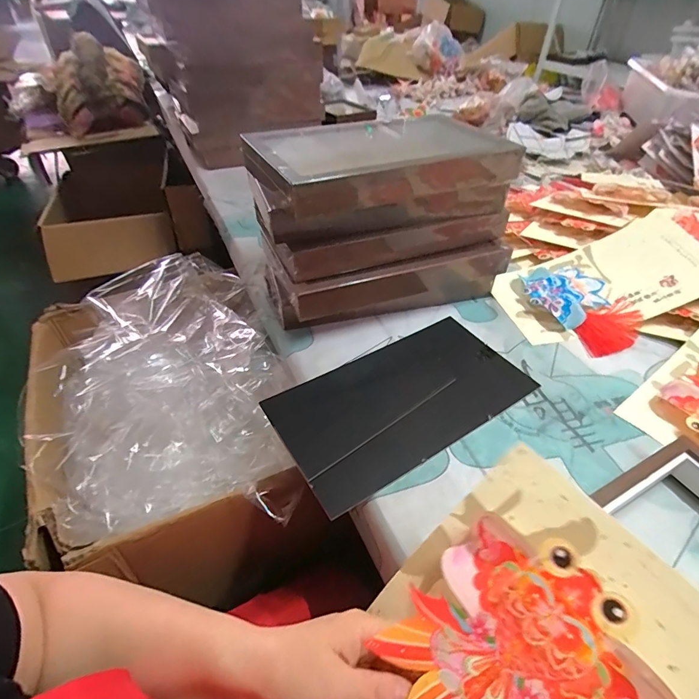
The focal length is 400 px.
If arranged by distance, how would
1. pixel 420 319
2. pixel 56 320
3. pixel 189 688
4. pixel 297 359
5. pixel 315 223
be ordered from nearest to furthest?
pixel 189 688 < pixel 315 223 < pixel 297 359 < pixel 420 319 < pixel 56 320

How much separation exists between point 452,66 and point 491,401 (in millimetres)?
2077

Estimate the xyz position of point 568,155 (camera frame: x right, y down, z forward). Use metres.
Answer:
(0.651, -0.577, 1.176)

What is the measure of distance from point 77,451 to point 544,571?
1.985 ft

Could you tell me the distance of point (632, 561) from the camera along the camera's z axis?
23.2 centimetres

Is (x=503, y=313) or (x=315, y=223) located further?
(x=503, y=313)

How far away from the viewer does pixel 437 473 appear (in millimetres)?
429

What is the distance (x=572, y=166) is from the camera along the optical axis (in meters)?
1.152

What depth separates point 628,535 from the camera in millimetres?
238

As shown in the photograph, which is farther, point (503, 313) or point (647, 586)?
point (503, 313)

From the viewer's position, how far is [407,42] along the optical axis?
2.342 metres

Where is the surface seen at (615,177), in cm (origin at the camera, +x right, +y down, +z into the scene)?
(68.3, -44.0, 101.4)

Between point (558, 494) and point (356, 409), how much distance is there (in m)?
0.261

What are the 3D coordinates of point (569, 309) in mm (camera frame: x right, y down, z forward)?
(344, -63, 619)

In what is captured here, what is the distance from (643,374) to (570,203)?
434mm

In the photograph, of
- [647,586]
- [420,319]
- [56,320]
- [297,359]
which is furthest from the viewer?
[56,320]

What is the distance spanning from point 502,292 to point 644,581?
507 millimetres

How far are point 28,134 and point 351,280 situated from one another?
82.14 inches

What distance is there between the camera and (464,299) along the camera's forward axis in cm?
66.4

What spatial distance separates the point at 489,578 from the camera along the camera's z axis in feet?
0.850

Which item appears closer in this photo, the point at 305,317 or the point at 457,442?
the point at 457,442

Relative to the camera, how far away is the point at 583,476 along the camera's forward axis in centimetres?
42.9

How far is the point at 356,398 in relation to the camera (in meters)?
0.504
